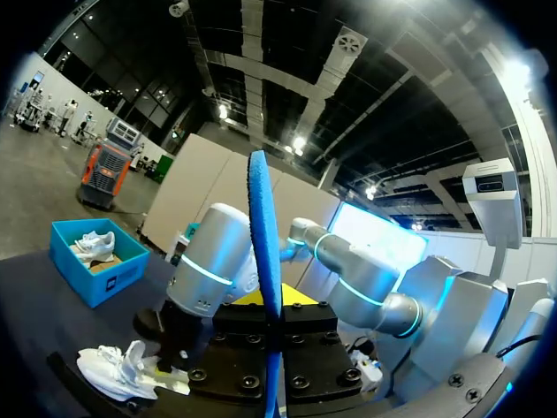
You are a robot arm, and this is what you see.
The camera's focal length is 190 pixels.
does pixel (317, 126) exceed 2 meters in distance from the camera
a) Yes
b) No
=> a)
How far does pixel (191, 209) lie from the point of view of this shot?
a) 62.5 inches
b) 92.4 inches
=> b)
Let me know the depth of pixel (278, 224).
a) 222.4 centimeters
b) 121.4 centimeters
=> a)
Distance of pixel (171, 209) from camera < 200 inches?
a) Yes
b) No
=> a)
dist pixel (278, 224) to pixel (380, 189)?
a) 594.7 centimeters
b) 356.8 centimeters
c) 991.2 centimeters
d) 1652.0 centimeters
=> a)
